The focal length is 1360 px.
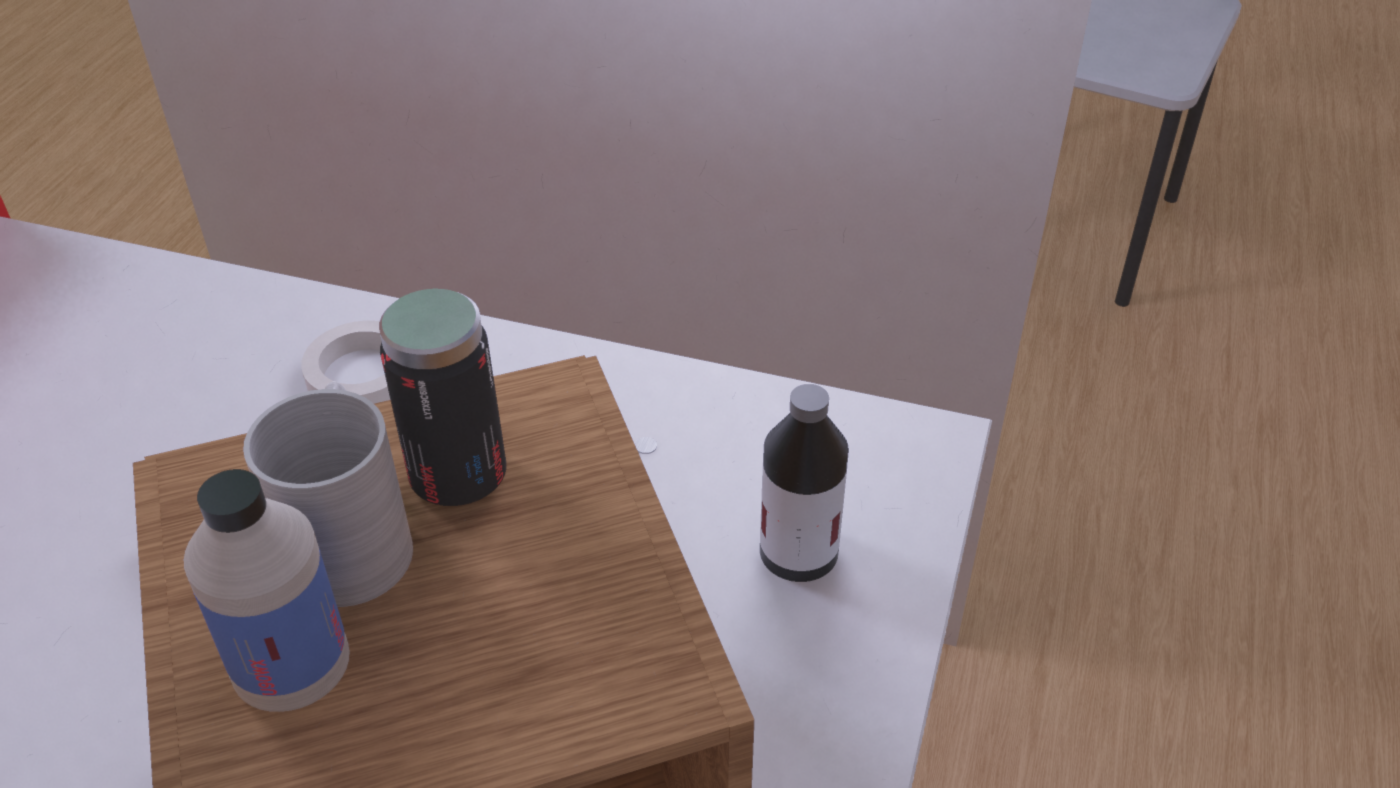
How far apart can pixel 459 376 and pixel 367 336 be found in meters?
0.615

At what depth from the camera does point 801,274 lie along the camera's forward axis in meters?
1.651

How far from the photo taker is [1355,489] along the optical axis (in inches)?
89.18

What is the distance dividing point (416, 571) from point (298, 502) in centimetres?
10.4

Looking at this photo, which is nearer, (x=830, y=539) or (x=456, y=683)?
(x=456, y=683)

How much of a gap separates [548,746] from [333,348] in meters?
0.718

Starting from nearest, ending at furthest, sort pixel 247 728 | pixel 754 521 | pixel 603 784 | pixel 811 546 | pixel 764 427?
1. pixel 247 728
2. pixel 603 784
3. pixel 811 546
4. pixel 754 521
5. pixel 764 427

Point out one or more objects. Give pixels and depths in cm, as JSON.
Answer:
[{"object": "coin", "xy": [646, 445], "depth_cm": 125.6}]

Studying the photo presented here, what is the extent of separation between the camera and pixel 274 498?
725 mm

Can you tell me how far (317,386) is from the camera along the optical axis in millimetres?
1284

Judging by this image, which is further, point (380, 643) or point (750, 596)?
point (750, 596)

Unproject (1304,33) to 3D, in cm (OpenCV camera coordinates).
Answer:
(149.1, -88.9, 335.9)

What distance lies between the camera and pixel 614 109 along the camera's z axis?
1.571m

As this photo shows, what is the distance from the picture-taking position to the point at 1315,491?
2.262 m

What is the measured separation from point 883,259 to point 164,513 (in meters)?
0.965

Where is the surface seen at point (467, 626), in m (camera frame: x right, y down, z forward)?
(-0.132, 0.132, 0.773)

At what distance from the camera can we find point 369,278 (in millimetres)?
1886

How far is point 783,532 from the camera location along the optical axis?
1105mm
